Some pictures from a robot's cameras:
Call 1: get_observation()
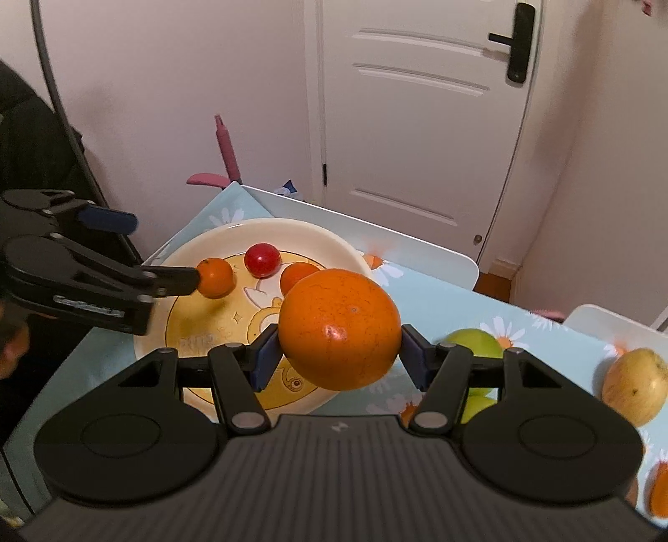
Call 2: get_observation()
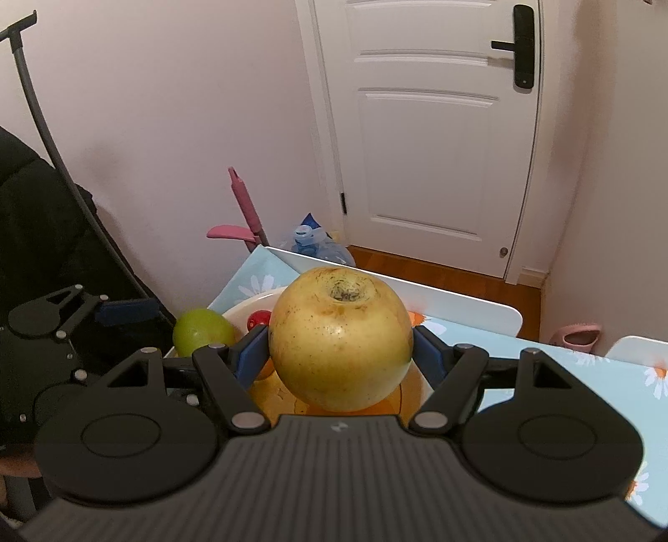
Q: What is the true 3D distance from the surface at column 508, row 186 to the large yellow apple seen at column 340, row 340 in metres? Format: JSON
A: {"value_m": 1.108}
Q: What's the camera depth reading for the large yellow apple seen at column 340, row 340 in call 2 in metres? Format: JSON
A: {"value_m": 0.108}
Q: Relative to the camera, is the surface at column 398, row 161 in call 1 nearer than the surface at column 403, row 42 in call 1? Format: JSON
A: {"value": false}
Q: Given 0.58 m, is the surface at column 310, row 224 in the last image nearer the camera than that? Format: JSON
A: {"value": false}
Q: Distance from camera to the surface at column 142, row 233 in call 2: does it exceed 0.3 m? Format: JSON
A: {"value": true}
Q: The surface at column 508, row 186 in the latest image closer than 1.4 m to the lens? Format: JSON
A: {"value": true}
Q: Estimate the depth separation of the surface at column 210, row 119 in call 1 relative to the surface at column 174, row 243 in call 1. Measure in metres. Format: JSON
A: {"value_m": 0.512}
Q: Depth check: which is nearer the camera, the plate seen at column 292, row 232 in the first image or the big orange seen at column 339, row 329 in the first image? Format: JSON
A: {"value": "big orange"}
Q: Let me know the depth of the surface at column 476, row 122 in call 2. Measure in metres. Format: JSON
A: {"value_m": 0.900}
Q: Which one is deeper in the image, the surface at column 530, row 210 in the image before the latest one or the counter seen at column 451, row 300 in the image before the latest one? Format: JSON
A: {"value": "surface at column 530, row 210 in the image before the latest one"}
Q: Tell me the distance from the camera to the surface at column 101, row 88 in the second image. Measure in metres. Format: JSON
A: {"value_m": 0.432}
